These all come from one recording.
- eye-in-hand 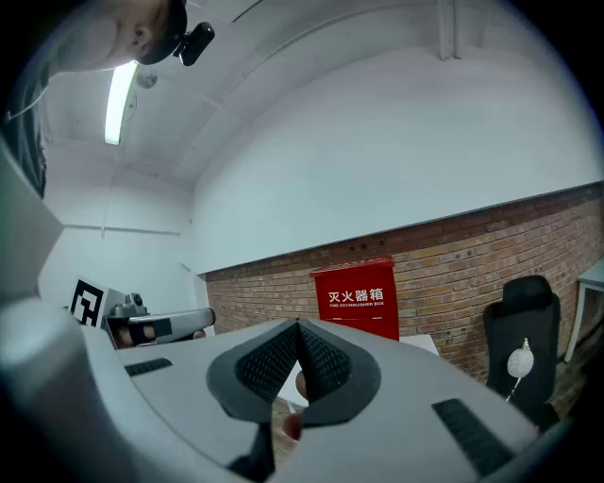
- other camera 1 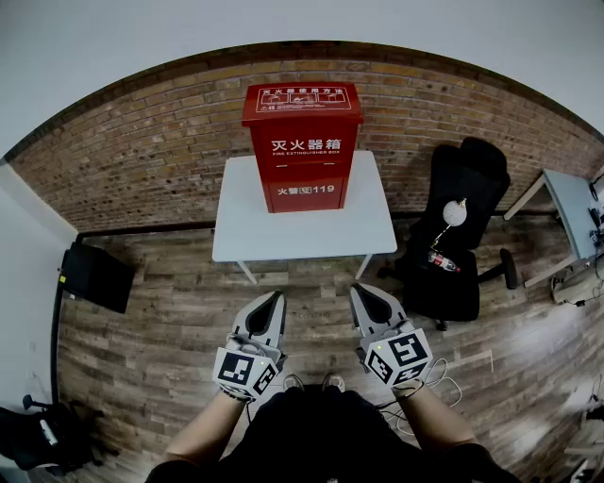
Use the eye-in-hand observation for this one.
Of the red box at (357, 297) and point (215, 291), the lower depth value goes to the red box at (357, 297).
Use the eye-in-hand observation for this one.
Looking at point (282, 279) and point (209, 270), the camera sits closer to point (282, 279).
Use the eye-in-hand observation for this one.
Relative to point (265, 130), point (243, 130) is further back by 0.25 m.
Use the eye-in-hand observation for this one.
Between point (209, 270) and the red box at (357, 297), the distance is 1.94 m.
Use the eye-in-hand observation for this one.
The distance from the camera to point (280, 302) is 1.25 m.
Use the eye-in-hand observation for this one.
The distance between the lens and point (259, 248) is 1.22 m.
